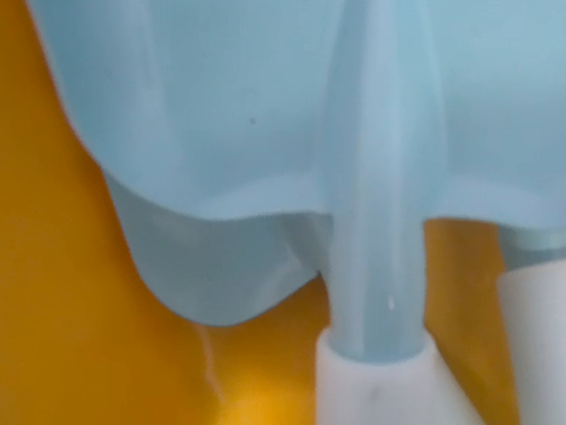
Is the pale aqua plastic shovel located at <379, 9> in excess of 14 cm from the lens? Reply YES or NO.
NO
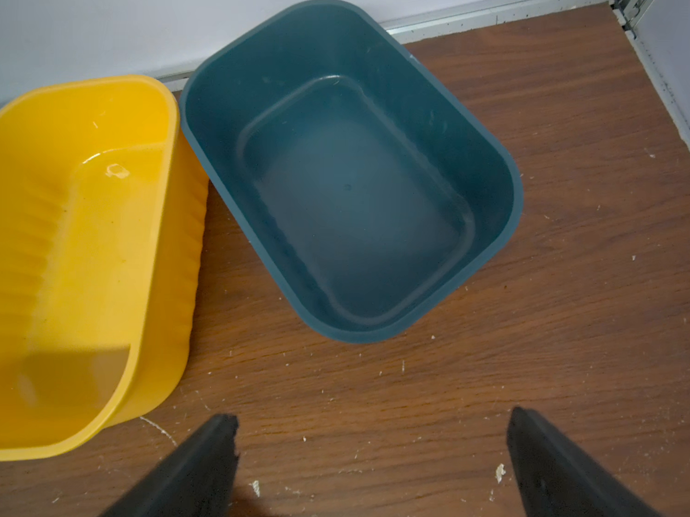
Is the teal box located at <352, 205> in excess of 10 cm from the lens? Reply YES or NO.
YES
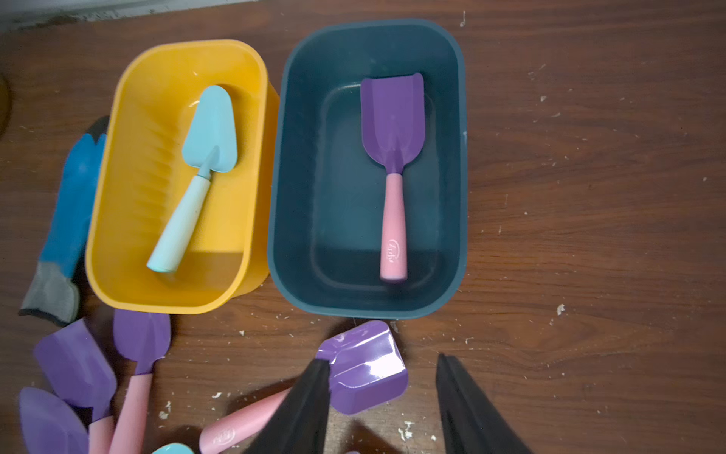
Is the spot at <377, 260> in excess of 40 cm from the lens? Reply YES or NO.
NO
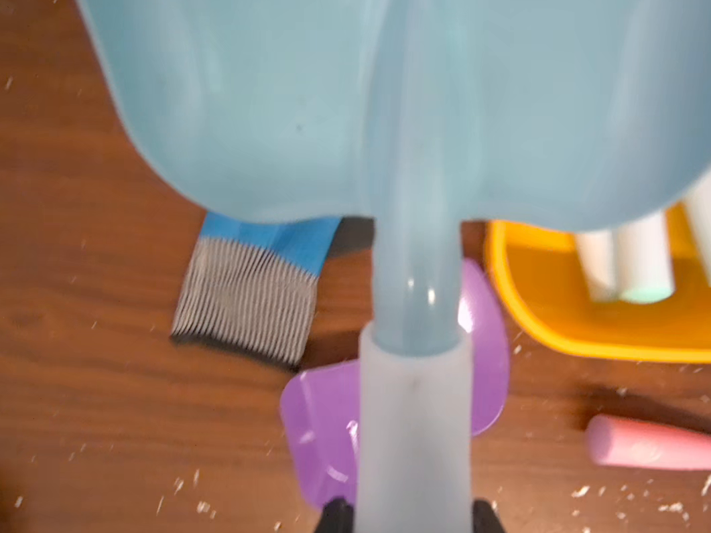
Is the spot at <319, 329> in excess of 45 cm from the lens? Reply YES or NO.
NO
